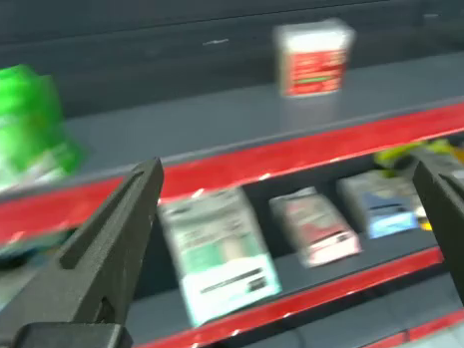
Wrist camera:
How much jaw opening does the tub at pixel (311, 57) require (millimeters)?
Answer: 94 millimeters.
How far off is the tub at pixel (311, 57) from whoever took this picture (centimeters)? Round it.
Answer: 43 centimeters.
